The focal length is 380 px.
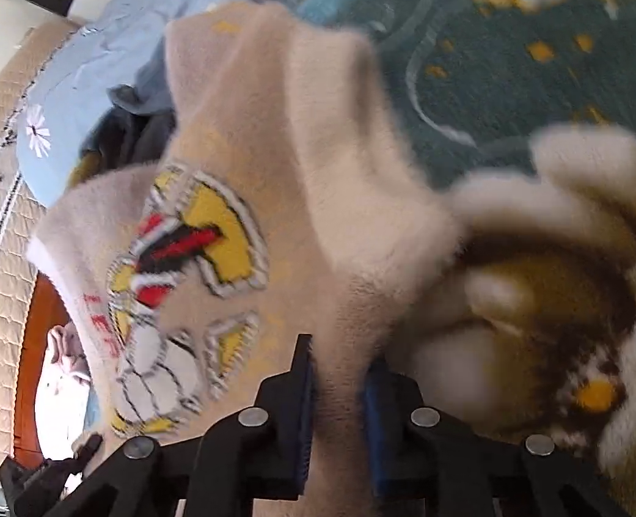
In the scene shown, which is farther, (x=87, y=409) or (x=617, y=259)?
(x=87, y=409)

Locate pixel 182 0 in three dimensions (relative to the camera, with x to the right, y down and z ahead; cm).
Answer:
(-29.6, -54.7, 62.7)

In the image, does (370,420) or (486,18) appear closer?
(370,420)

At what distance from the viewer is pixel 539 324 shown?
0.097 m

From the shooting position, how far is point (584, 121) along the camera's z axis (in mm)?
99

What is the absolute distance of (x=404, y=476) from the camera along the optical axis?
0.216ft

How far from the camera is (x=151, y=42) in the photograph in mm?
635

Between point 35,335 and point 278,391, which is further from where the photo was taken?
point 35,335

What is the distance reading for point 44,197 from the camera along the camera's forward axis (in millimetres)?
901

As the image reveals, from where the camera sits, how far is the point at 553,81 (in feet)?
0.364

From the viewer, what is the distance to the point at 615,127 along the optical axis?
0.089 m

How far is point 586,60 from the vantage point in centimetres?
10.0

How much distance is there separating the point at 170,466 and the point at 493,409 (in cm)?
9.1

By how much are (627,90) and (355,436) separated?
14.5 centimetres

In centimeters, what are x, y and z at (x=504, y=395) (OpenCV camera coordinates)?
(5.6, 4.2, 9.9)

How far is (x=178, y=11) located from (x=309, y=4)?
0.496 m

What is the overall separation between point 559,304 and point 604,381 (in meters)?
0.028
